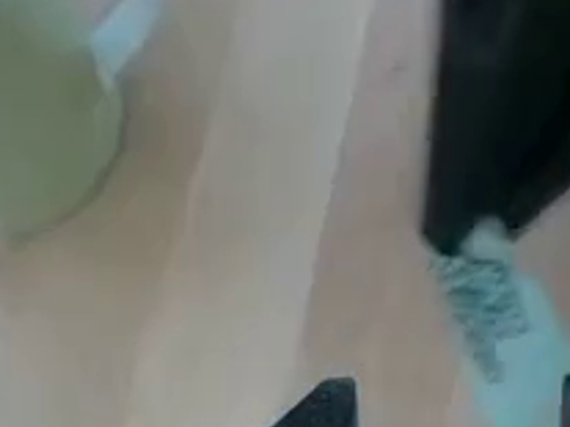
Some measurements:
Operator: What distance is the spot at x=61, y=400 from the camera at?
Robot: Close to 27.5 cm.
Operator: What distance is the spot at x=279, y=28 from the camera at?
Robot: Close to 29.5 cm.
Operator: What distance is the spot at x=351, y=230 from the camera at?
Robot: Close to 26.5 cm.
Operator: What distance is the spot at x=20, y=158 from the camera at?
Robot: Close to 25.7 cm.
